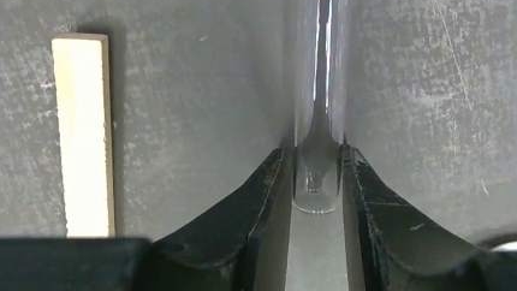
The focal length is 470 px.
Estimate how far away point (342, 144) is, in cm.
15.0
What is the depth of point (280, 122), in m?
0.148
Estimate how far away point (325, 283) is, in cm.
16.7
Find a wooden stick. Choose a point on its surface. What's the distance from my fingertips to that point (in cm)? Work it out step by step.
Where the fingertips would meet: pixel (315, 160), depth ~ 14.9 cm
Wooden stick: pixel (81, 55), depth ~ 12.7 cm
Ahead = object depth - fingertip depth = 12.7 - 14.9 = -2.2 cm
Right of the fingertips ~ -6.4 cm
Down from the fingertips ~ -3.1 cm
Total distance = sqrt(ahead**2 + right**2 + down**2) = sqrt((-2.2)**2 + (-6.4)**2 + (-3.1)**2) = 7.4 cm
